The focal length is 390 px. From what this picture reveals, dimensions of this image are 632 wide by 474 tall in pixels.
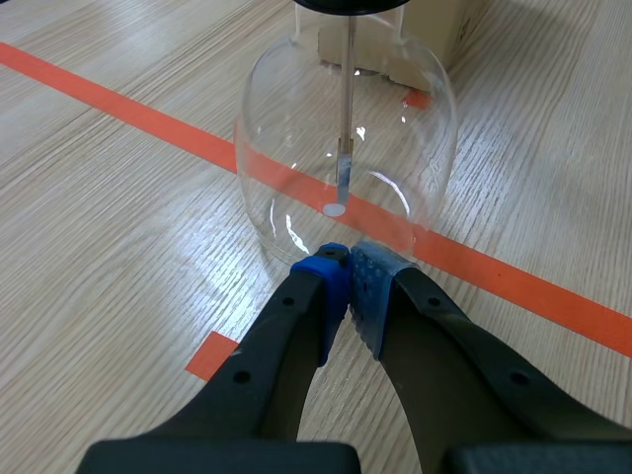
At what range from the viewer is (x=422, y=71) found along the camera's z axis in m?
0.261

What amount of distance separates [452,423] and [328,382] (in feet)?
0.262

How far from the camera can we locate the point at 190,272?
0.188 meters

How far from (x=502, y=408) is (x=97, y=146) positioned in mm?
253

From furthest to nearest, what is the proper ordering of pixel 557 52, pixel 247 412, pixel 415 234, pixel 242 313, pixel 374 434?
pixel 557 52, pixel 415 234, pixel 242 313, pixel 374 434, pixel 247 412

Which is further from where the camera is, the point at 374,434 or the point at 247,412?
the point at 374,434

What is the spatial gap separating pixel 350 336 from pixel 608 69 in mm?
287

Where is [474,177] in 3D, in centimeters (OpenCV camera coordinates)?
(9.0, -3.9, 22.4)

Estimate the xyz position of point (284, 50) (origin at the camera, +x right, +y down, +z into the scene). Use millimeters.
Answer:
(-25, -146, 291)

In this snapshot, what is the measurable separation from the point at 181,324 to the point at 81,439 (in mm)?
56

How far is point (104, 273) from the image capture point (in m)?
0.187

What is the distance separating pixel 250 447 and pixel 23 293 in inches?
7.31

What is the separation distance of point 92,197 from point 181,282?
0.080m

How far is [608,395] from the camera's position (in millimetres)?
158

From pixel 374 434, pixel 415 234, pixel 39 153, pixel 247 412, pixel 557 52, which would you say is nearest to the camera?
pixel 247 412

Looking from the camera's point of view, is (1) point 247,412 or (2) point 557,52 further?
(2) point 557,52

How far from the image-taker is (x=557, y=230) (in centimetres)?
20.4

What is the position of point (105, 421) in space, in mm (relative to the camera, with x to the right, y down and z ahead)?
(-85, 70, 152)

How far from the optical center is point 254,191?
8.43 inches

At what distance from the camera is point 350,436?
5.90 inches

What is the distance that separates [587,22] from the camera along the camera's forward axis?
0.320m

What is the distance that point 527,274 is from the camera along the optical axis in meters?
0.189

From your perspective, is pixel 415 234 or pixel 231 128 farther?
pixel 231 128
